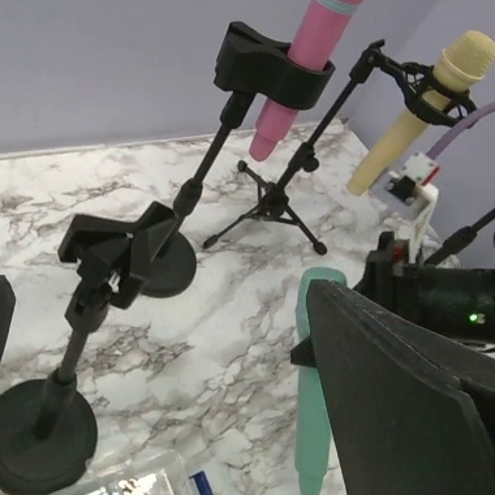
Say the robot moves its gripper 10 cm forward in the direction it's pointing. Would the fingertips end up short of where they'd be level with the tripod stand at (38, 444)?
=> No.
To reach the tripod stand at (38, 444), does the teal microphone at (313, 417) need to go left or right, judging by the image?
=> Left.
